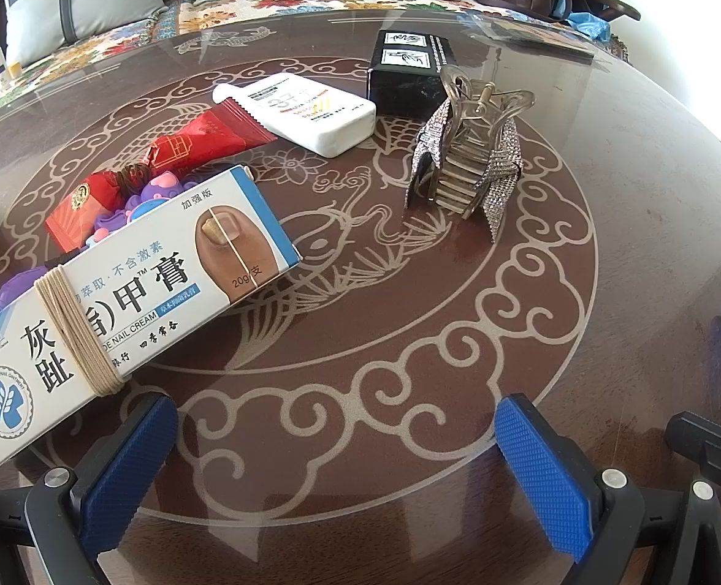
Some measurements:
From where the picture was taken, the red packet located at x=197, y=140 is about 16.0 cm away.
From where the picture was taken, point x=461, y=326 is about 13.6 cm away.
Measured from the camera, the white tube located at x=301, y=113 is 19.0 cm away.
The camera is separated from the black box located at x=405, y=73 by 19.5 cm.
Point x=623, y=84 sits 35.6 cm from the camera.
